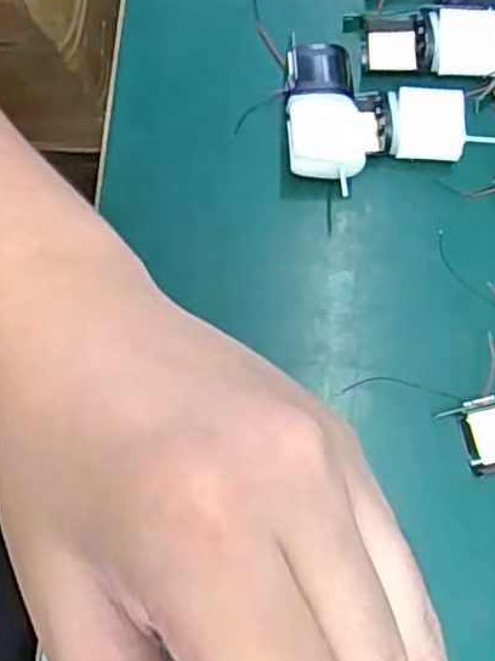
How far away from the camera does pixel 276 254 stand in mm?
388

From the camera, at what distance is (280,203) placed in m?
0.39

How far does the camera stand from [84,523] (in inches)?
5.96

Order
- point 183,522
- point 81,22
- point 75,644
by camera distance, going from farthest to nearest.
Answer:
1. point 81,22
2. point 75,644
3. point 183,522

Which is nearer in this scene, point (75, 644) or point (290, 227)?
point (75, 644)

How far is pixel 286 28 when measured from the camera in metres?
0.40

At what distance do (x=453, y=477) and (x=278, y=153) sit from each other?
0.19 meters

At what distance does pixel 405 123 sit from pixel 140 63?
0.490 ft

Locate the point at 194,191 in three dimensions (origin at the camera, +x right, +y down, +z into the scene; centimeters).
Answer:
(-2.8, -7.4, 39.5)

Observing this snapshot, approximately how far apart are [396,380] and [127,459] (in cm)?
24.2

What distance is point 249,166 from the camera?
0.39 m

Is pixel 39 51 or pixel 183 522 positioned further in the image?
pixel 39 51

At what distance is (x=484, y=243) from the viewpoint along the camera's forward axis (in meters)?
0.38

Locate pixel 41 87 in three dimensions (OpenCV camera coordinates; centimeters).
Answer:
(-12.4, -14.7, 44.6)

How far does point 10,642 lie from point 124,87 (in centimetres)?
27.6

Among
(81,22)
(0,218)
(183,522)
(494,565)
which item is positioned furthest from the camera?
(81,22)

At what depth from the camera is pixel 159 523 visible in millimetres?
140

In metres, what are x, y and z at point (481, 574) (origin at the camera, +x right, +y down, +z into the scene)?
(0.110, 0.114, 0.361)

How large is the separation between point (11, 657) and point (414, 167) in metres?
0.30

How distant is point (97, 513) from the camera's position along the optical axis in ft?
0.49

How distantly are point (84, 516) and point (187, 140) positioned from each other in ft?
0.93

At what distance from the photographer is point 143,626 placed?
6.72 inches

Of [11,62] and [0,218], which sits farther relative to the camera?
[11,62]
